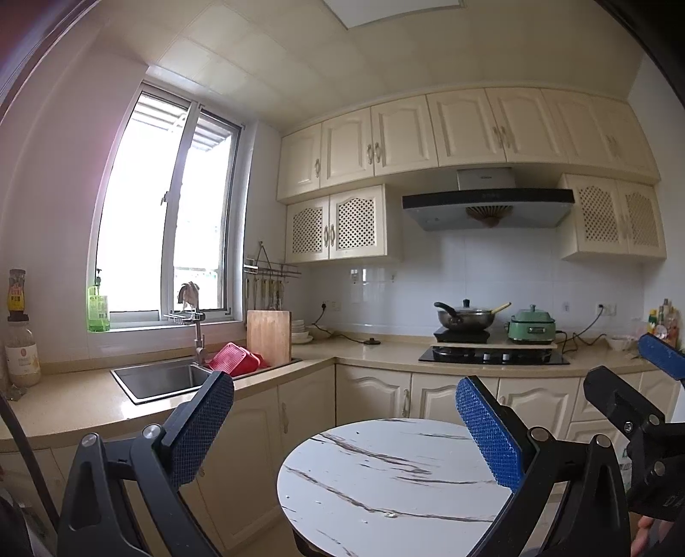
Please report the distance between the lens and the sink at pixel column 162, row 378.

around 87.0 centimeters

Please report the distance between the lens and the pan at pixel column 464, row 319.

around 115.8 centimeters

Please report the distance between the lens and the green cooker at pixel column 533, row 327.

around 94.4 centimeters

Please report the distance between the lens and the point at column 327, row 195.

around 163.5 centimeters

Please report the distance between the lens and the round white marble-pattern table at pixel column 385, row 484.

around 44.0 centimeters

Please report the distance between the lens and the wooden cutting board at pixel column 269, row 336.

around 125.3 centimeters

